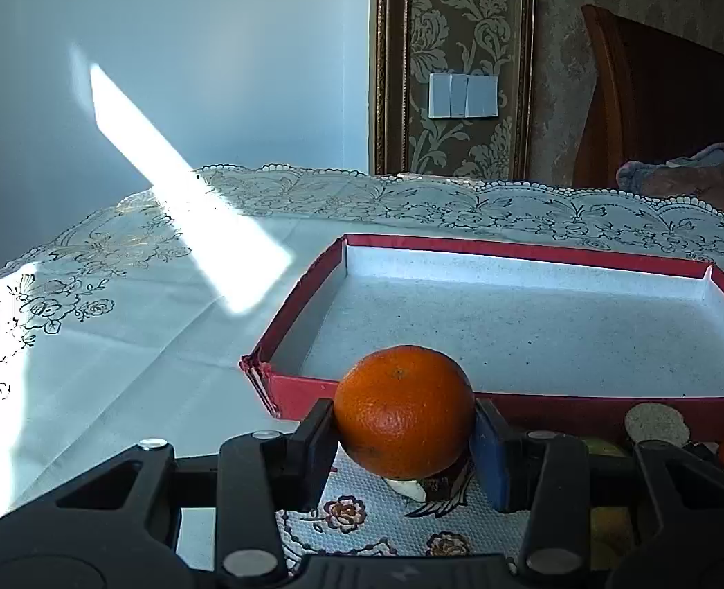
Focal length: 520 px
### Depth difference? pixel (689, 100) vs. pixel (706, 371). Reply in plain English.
Pixel (689, 100) is farther from the camera than pixel (706, 371) by 101.3 cm.

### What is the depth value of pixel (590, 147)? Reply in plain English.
Pixel (590, 147) is at a depth of 120.4 cm.

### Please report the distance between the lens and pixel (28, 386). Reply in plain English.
From the viewpoint of this photo, pixel (28, 386) is 28.0 cm away.

